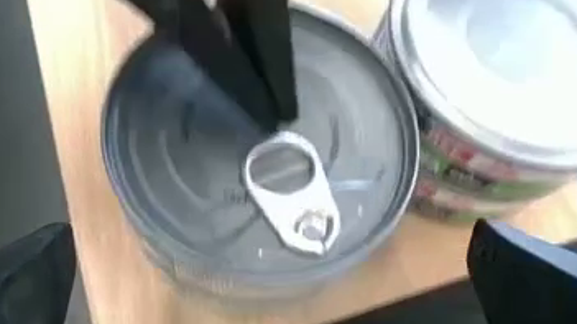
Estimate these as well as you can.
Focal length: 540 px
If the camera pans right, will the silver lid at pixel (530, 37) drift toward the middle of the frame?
yes
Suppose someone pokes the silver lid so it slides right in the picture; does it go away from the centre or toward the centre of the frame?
away from the centre
